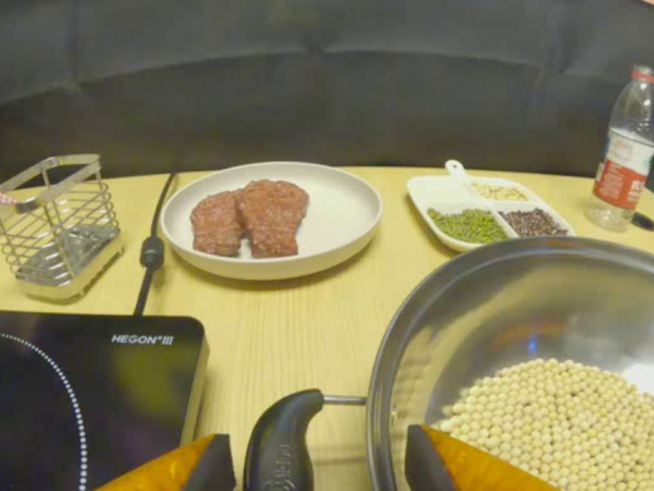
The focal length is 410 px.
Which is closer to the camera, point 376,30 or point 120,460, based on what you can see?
point 120,460

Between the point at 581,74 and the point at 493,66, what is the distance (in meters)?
0.158

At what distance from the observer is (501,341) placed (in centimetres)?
22.7

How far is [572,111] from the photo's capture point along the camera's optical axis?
501 millimetres

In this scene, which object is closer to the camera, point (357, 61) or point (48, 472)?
point (48, 472)

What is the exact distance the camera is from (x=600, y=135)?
20.42 inches

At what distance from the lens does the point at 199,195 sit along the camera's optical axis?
427 millimetres

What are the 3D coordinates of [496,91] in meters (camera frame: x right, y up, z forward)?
(0.238, 0.247, 0.491)

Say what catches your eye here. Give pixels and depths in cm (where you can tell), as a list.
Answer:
- black induction cooktop [4,413]: 13.1 cm
- steel pot [606,311]: 22.5 cm
- wire basket [57,224]

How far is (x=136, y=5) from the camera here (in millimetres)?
393

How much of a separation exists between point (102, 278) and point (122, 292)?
0.119 feet

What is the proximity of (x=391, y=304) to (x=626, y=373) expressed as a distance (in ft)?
0.635

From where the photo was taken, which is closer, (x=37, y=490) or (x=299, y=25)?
(x=37, y=490)

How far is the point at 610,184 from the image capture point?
0.390m

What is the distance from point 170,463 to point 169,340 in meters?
0.093

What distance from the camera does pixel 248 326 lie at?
0.284m

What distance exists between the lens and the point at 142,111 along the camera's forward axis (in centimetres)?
47.7

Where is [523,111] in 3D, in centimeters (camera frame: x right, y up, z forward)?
(28.6, 22.3, 50.5)
